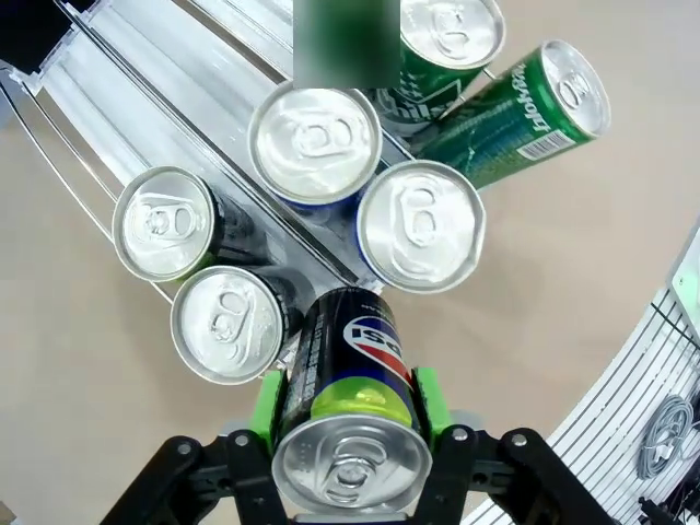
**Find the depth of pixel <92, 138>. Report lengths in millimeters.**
267

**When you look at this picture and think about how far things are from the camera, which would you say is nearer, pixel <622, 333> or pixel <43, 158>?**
pixel <43, 158>

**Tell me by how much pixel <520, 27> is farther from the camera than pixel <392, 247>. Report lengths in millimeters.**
138

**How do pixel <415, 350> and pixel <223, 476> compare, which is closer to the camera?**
pixel <223, 476>

